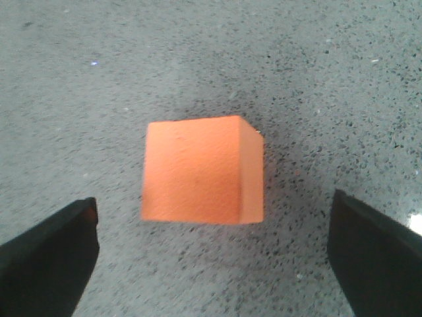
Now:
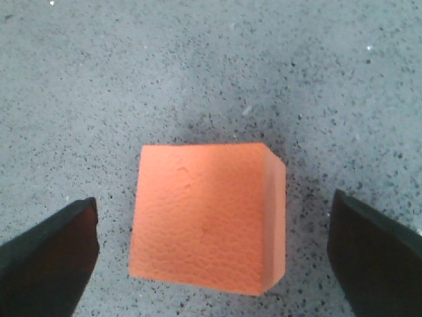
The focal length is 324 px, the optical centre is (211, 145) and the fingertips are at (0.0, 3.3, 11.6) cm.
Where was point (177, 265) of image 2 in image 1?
[176, 208]
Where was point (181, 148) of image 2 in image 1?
[179, 123]
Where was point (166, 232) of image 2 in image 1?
[168, 185]
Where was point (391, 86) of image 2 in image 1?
[344, 71]
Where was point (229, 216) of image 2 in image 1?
[214, 170]
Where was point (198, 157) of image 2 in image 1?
[191, 129]
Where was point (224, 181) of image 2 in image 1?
[210, 146]
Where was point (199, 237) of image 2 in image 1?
[192, 187]
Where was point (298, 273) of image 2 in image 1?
[273, 220]
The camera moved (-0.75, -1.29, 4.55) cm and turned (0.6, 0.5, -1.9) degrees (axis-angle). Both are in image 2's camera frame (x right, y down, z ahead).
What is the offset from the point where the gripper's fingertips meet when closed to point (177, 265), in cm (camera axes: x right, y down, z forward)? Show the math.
Same point in image 1: (176, 208)
Lens distortion: small
Corrected for the turn = (176, 208) rotated by (-0.6, -0.5, 1.9) degrees = (171, 210)
Shift in y = 210 − 265 = -55 px
Pixels from centre = 210 − 145 = 65 px
Depth = (focal length × move down − pixels from centre × move ahead) ÷ shift = (324 × (-1.29) − 65 × 4.55) ÷ (-55) = (-417.96 − 295.75) ÷ (-55) = -713.71 ÷ (-55) = 13.0 cm
Right of the camera = (x − centre x) × depth ÷ focal length = (177 − 211) × 13.0 ÷ 324 = -1.4 cm
Down from the camera = (y − centre y) × depth ÷ focal length = (265 − 145) × 13.0 ÷ 324 = 4.8 cm
Offset = (right, down, depth) − fingertips = (-1.4, 4.8, 13.0) − (0.0, 3.3, 11.6) = (-1.4, 1.5, 1.4) cm
Between the fingers? no
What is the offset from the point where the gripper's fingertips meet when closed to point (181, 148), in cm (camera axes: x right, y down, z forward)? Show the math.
Same point in image 1: (179, 123)
Lens distortion: small
Corrected for the turn = (179, 123) rotated by (-0.6, -0.5, 1.9) degrees = (177, 125)
Shift in y = 125 − 148 = -23 px
Pixels from centre = 125 − 145 = -20 px
Depth = (focal length × move down − pixels from centre × move ahead) ÷ shift = (324 × (-1.29) − (-20) × 4.55) ÷ (-23) = (-417.96 − (-91)) ÷ (-23) = -326.96 ÷ (-23) = 14.2 cm
Right of the camera = (x − centre x) × depth ÷ focal length = (181 − 211) × 14.2 ÷ 324 = -1.3 cm
Down from the camera = (y − centre y) × depth ÷ focal length = (148 − 145) × 14.2 ÷ 324 = 0.1 cm
Offset = (right, down, depth) − fingertips = (-1.3, 0.1, 14.2) − (0.0, 3.3, 11.6) = (-1.3, -3.2, 2.6) cm
Between the fingers? no
